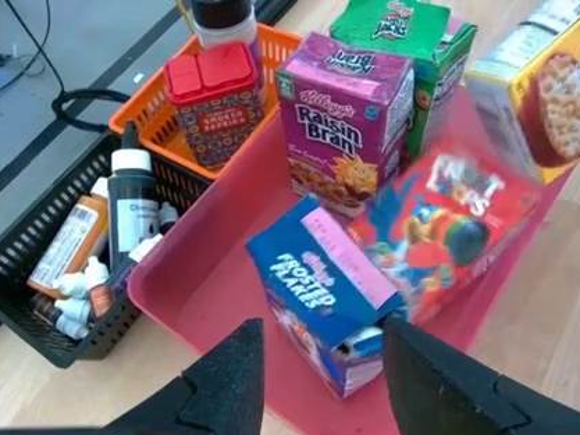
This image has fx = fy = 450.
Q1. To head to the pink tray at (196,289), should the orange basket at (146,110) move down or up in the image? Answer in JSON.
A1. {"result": "down"}

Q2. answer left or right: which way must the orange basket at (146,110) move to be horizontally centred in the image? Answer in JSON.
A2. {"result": "right"}

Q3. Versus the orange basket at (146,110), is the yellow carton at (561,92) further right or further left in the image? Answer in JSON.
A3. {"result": "right"}

